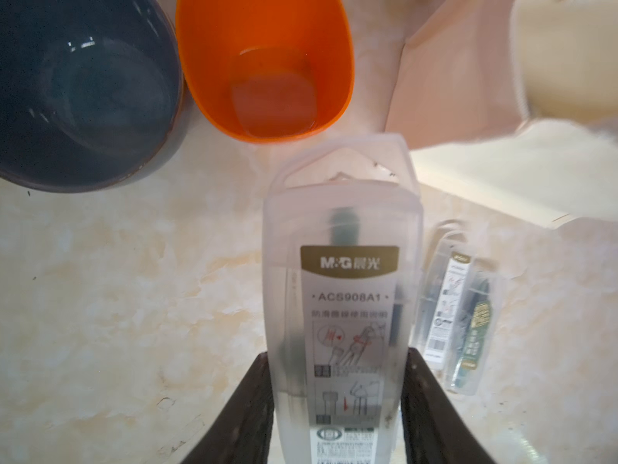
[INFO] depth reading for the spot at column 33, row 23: 189 millimeters.
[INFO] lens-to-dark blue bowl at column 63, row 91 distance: 215 millimeters.
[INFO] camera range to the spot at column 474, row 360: 271 millimeters.
